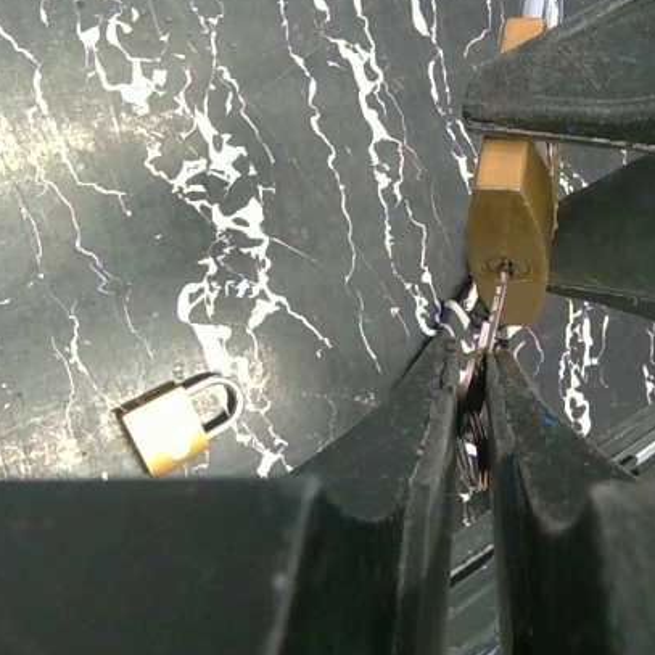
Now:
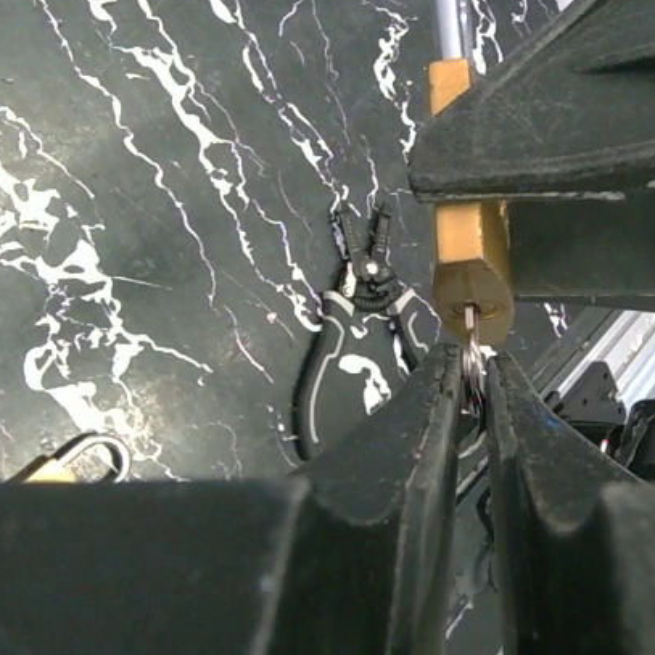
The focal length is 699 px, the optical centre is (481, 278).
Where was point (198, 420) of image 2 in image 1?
[308, 389]
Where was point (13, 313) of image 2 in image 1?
[183, 247]
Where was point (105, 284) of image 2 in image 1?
[263, 242]
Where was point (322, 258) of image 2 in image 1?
[452, 268]
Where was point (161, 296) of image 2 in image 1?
[306, 266]
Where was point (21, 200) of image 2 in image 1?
[215, 150]
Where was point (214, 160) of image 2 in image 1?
[381, 154]
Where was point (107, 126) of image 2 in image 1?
[300, 102]
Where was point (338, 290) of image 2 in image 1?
[459, 302]
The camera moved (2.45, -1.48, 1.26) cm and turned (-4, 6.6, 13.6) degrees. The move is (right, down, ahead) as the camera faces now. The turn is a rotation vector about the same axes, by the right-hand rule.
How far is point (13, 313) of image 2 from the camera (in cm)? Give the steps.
In image 1: (183, 247)
Lens distortion: too large to triangulate
Depth: about 32.2 cm
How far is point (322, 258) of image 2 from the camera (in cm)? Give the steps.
In image 1: (452, 268)
Lens distortion: small
Corrected for the turn = (452, 268) rotated by (4, -6.6, -13.6) degrees = (364, 236)
Disparity in x = 364 - 322 = 42 px
Pixels from centre = 364 - 481 = -117 px
Depth = (focal length * move right - pixels from centre * move ahead) / disparity = (699 * 2.45 - (-117) * 1.26) / 42 = (1712.55 - (-147.42)) / 42 = 1859.97 / 42 = 44.3 cm
